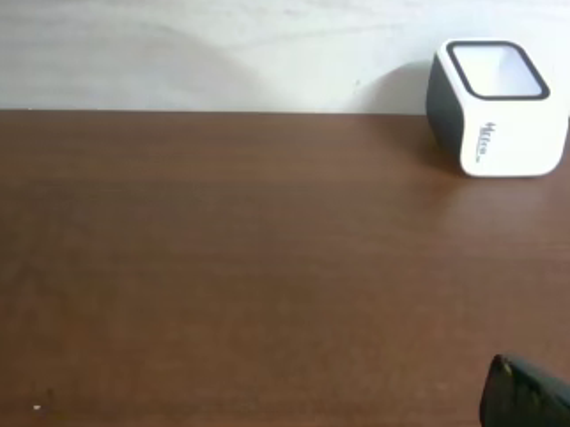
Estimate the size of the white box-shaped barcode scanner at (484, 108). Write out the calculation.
Physical size ≈ 12.1 cm
Endpoints: (427, 108), (565, 108)
Size in pixels = 565 - 427 = 138 px
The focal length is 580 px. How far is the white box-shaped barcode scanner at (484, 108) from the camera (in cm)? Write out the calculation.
Depth = focal length × physical size / size in pixels = 580 × 12.1 / 138 = 50.9 cm
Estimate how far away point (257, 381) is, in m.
0.31
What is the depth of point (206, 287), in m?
0.38
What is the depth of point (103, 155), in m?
0.54
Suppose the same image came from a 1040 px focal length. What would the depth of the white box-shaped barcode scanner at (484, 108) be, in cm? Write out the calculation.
Depth = focal length × physical size / size in pixels = 1040 × 12.1 / 138 = 91.2 cm
